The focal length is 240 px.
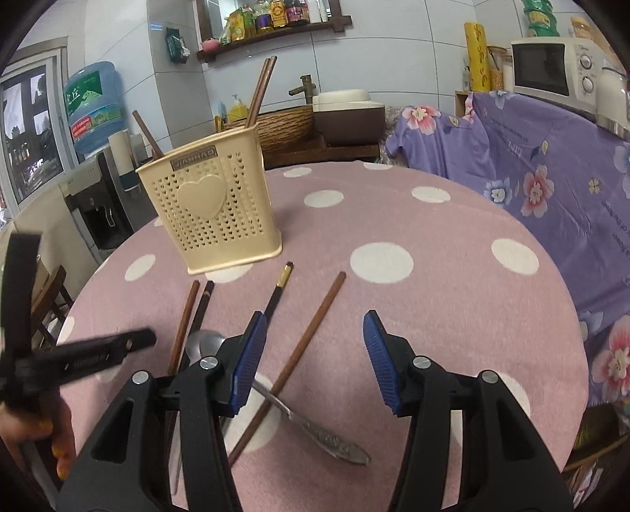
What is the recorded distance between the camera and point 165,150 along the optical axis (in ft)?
2.648

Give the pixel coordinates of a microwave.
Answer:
(551, 71)

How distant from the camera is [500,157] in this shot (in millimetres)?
622

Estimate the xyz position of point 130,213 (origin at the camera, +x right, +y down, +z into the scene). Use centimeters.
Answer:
(-73.8, -16.6, 75.6)

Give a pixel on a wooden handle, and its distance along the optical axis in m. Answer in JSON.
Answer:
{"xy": [147, 134], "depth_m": 0.223}

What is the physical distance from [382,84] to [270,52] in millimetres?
567

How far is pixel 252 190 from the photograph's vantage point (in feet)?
0.789

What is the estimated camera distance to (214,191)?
0.758 feet

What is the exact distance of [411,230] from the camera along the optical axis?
0.295m

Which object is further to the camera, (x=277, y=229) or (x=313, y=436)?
(x=277, y=229)

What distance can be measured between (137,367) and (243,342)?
19.3 centimetres

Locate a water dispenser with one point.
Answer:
[94,106]

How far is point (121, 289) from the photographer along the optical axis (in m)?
0.290

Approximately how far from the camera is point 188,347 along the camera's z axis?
19.2cm

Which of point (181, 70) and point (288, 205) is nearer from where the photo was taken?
point (288, 205)

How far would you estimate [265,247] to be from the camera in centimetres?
28.6

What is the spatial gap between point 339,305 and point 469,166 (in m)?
0.744

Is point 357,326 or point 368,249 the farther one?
point 368,249

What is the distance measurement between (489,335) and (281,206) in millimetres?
359

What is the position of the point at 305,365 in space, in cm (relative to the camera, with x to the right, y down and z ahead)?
(-0.7, 8.5, 17.3)

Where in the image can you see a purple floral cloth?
[551, 166]

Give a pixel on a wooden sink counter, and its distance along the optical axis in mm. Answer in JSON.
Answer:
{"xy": [315, 146], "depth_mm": 762}

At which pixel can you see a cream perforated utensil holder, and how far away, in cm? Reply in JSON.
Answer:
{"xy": [214, 209], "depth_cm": 24.4}
